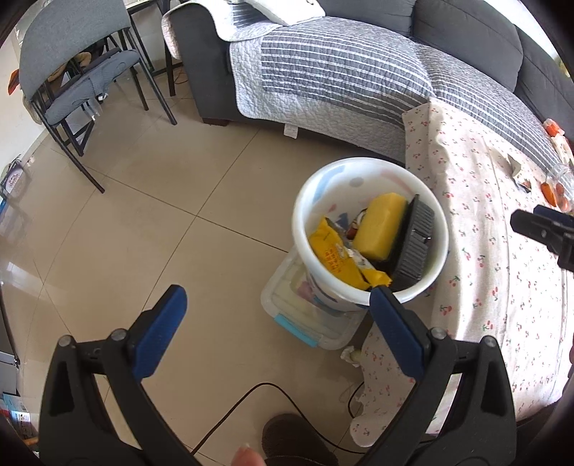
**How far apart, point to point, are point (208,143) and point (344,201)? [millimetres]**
615 mm

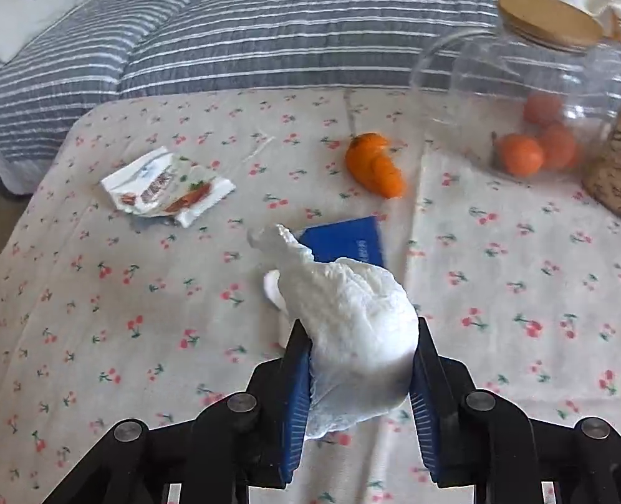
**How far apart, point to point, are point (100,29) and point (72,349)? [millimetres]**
534 mm

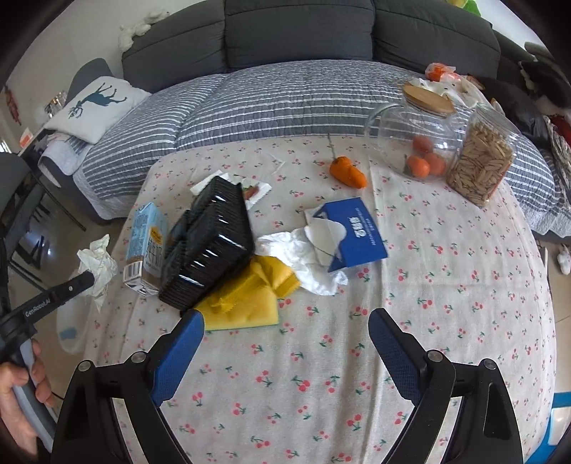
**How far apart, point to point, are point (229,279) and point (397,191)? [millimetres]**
250 mm

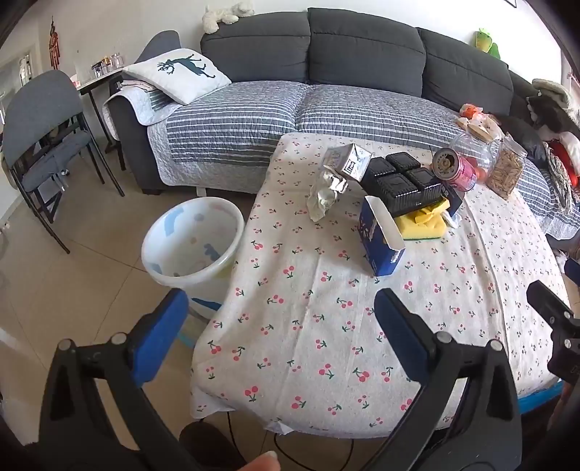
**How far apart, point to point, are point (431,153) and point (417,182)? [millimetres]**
334 mm

